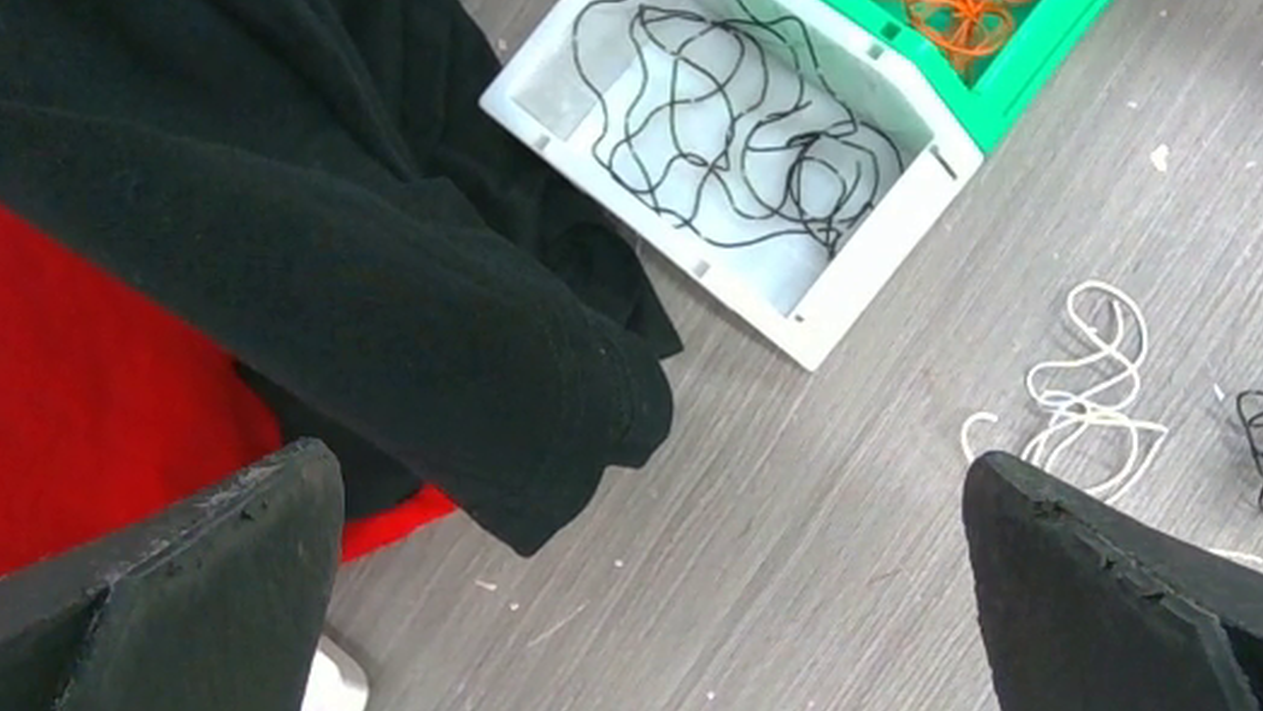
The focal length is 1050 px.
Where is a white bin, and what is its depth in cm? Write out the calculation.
Pixel: (584, 39)
Endpoints: (644, 238), (828, 9)
Size in pixels = sqrt((828 - 644)^2 + (238 - 9)^2) = 294 px
Physical size ≈ 11.8 cm
Distance = focal length * physical size / size in pixels = 1050 * 11.8 / 294 = 42.1 cm
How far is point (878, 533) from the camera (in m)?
0.471
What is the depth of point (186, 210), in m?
0.152
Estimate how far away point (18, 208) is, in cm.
13.6
